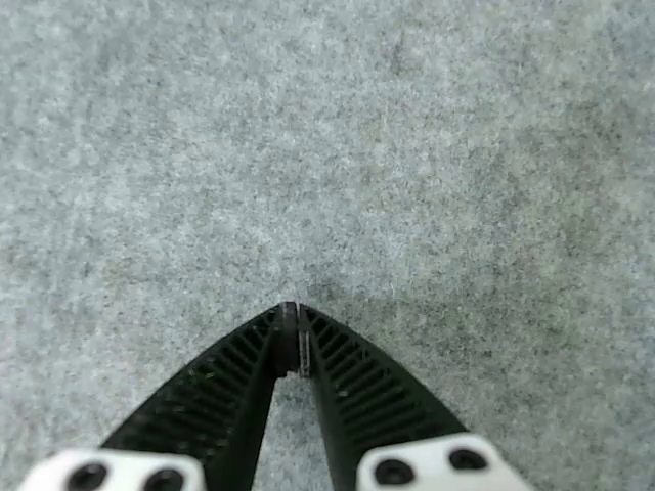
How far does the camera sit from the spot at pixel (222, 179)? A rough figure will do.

0.14 meters or so.

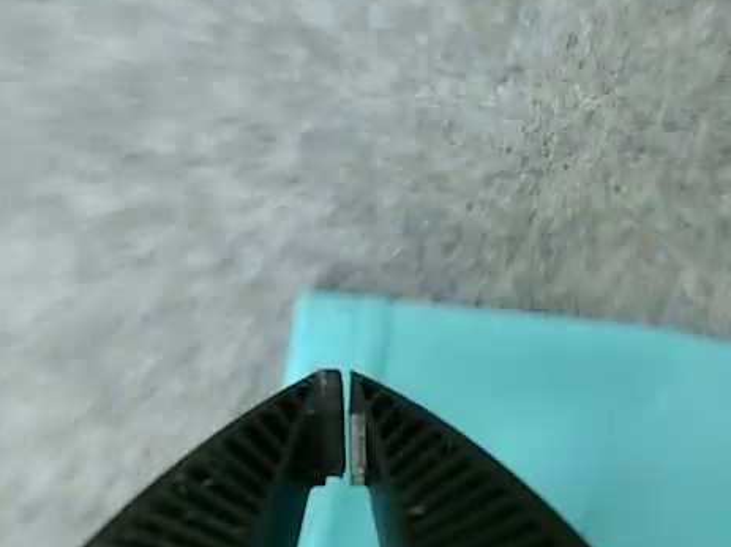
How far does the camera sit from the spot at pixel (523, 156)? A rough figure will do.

0.17 meters or so.

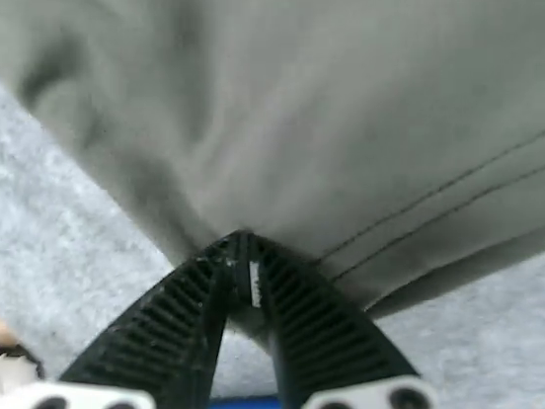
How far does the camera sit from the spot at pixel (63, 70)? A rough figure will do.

0.13 meters or so.

